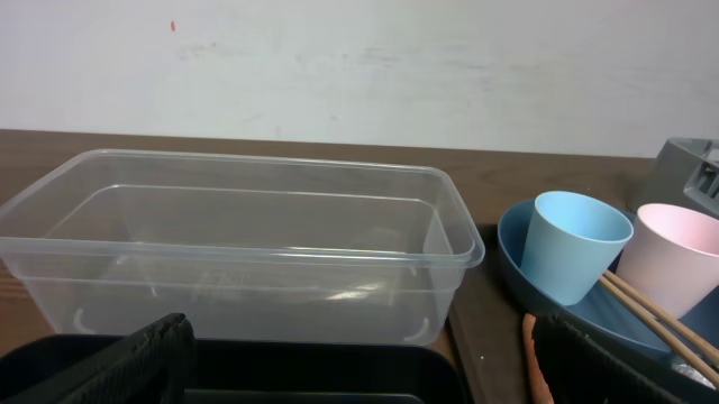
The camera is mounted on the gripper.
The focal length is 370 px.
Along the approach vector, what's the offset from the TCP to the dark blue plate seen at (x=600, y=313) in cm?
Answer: 17.5 cm
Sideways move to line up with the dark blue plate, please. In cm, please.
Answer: right 21.2 cm
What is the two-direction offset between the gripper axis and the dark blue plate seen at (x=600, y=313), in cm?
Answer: right 21.2 cm; down 15.8 cm
